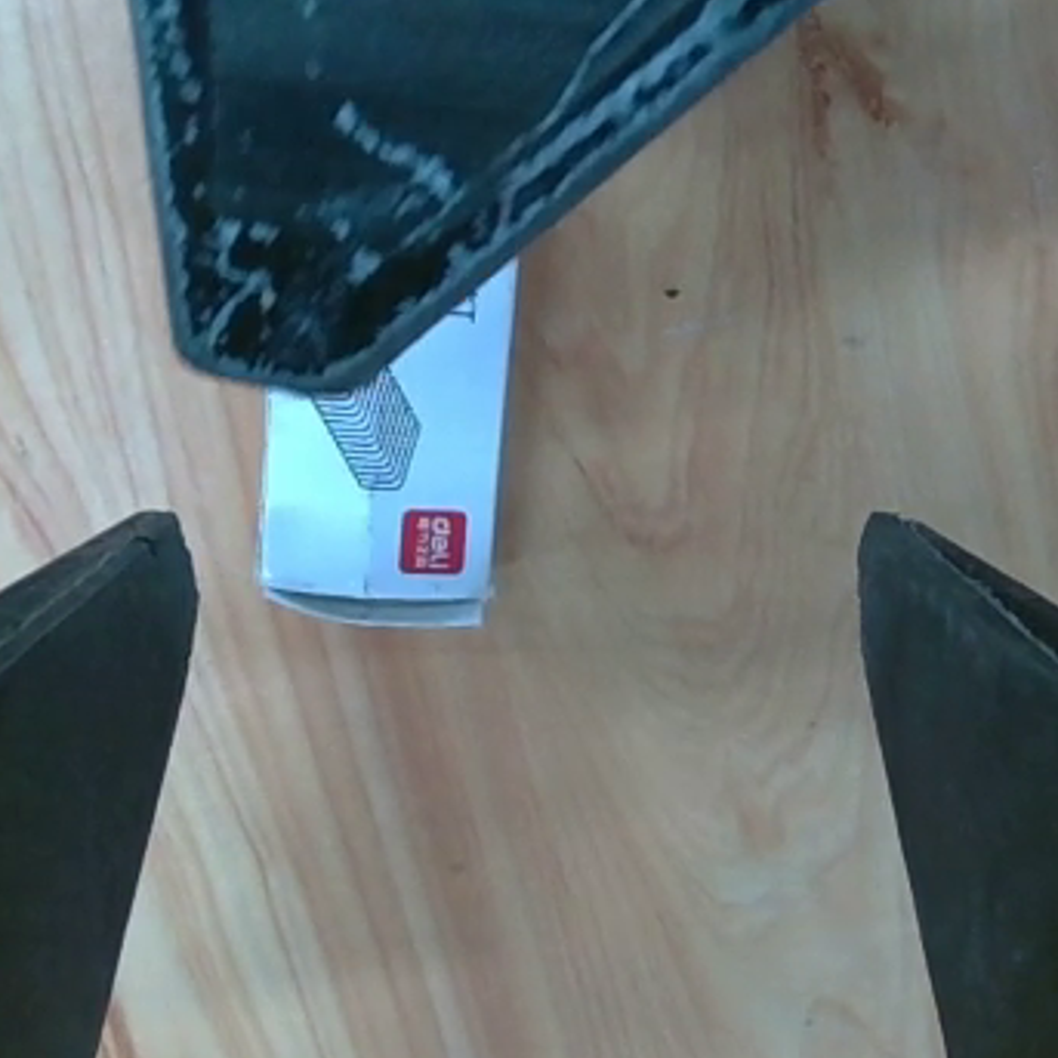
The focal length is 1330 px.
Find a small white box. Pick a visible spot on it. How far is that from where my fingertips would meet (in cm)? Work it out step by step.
Where the fingertips would meet: at (473, 555), depth ~ 14.9 cm
Small white box: at (380, 448), depth ~ 16.9 cm
Forward = object depth - fingertip depth = 16.9 - 14.9 = 2.0 cm
Right of the fingertips ~ -1.3 cm
Down from the fingertips ~ -1.1 cm
Straight-line distance = sqrt(forward**2 + right**2 + down**2) = sqrt(2.0**2 + (-1.3)**2 + (-1.1)**2) = 2.6 cm
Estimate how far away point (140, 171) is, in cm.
18.0
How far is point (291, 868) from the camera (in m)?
0.20
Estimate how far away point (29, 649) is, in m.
0.10
